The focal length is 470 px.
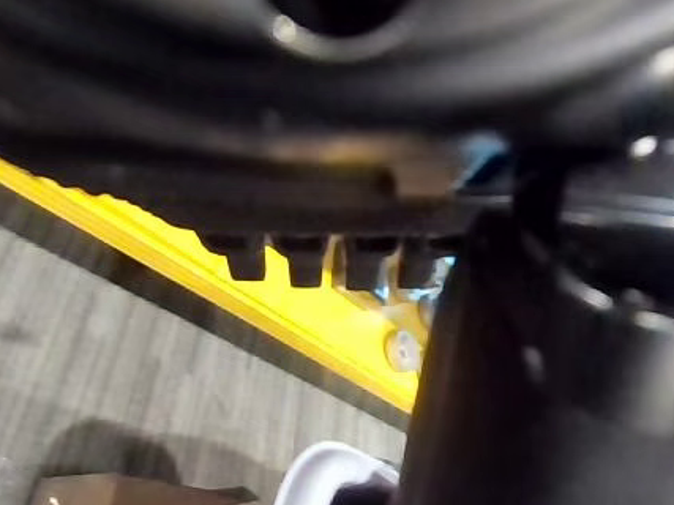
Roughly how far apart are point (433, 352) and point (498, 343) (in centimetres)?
1.3

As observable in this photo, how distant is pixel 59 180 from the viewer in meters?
0.063

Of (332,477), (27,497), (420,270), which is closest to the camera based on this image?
(420,270)

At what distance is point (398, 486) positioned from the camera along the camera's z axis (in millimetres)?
71

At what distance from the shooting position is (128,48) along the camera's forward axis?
0.161ft

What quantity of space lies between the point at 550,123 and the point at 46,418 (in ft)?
2.521

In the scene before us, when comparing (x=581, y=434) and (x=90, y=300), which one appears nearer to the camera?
(x=581, y=434)

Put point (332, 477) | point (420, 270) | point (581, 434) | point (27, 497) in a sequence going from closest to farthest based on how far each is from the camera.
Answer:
1. point (581, 434)
2. point (420, 270)
3. point (332, 477)
4. point (27, 497)

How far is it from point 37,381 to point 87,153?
0.733 metres

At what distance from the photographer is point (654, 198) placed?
5.3 cm

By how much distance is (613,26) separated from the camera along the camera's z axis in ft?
0.143

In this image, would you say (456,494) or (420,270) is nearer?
(456,494)

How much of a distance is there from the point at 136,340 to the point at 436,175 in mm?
826

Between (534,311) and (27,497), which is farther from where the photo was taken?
(27,497)

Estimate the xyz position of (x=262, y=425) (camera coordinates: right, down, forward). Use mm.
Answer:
(-159, 370, 969)

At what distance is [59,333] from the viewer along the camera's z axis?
2.269 feet

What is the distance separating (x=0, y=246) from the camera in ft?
2.209

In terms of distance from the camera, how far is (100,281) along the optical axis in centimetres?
77.4

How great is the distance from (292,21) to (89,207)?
1.976 ft

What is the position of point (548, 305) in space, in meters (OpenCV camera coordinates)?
(0.022, 0.005, 0.048)

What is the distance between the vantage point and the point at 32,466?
0.603m

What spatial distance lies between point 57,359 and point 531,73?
780mm

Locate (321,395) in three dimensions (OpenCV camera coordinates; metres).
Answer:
(-0.040, 0.367, 1.172)
